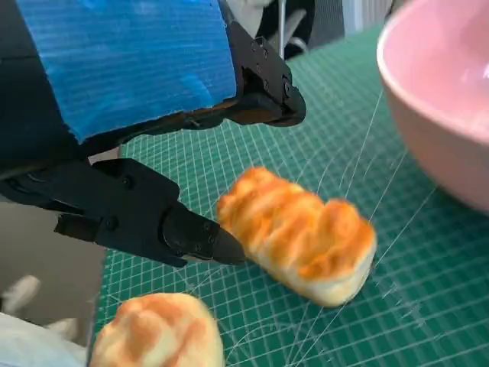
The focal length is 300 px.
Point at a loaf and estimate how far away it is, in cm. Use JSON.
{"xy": [316, 246], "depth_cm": 17.1}
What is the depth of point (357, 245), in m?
0.163
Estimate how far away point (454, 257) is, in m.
0.180
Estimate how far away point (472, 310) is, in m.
0.160
